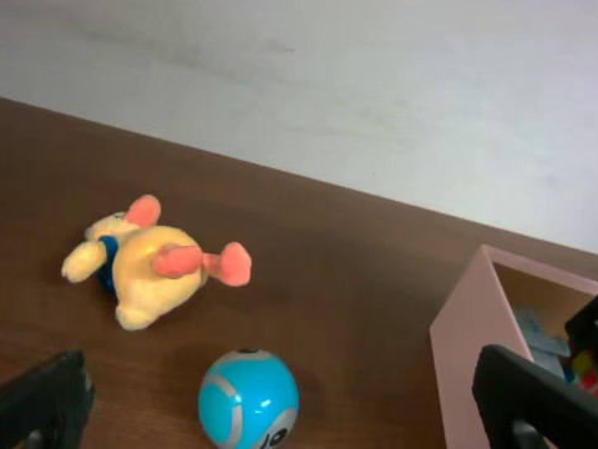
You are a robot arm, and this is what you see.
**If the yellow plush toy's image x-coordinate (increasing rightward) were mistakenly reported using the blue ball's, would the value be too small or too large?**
too large

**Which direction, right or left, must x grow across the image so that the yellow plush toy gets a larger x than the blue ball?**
left

